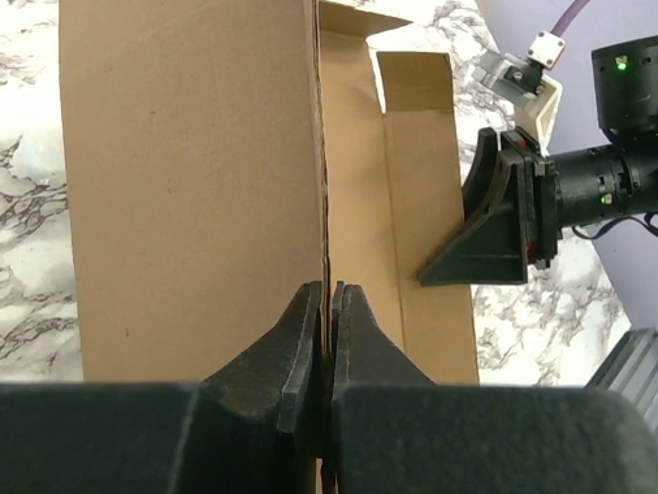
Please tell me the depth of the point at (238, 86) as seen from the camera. 16.1 cm
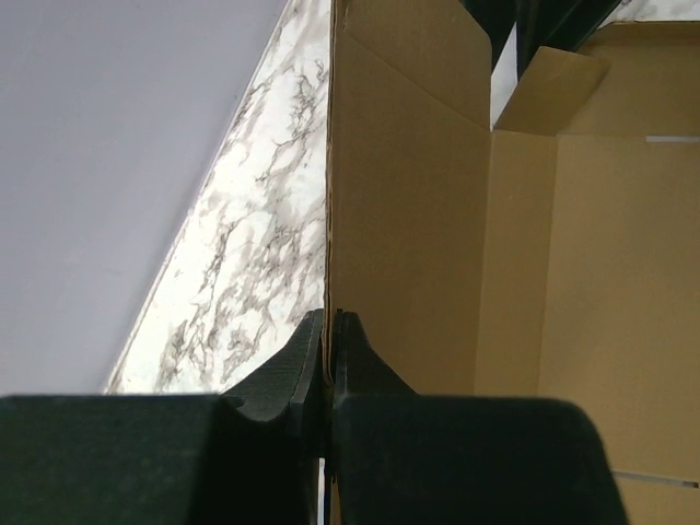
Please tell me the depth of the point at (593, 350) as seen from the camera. 33.0 cm
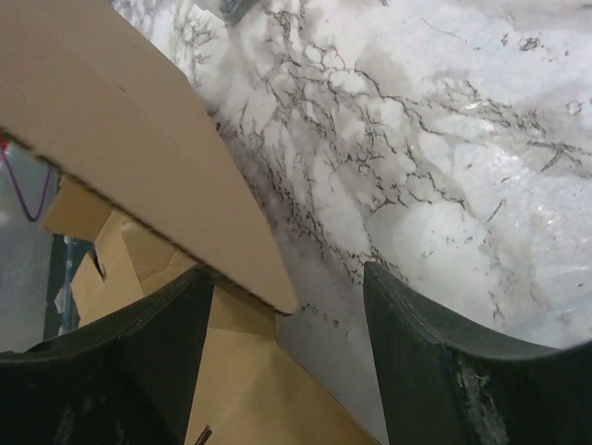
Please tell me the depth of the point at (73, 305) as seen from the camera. 45.6 cm
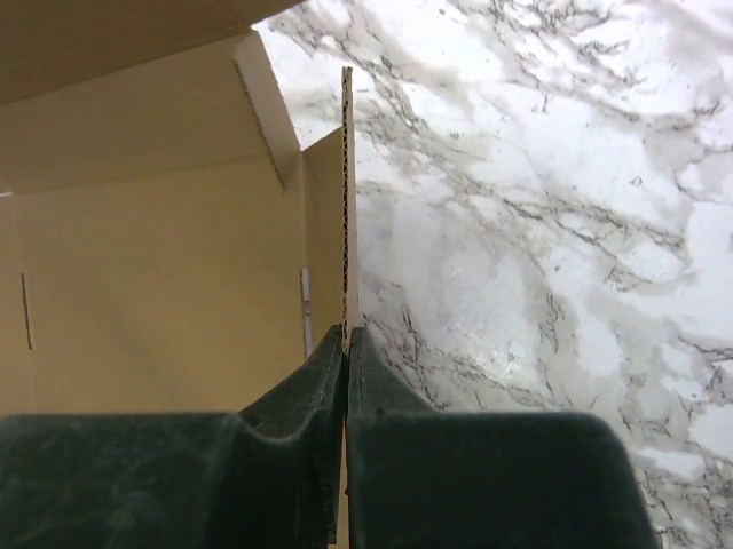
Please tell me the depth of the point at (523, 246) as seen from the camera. 32.5 cm
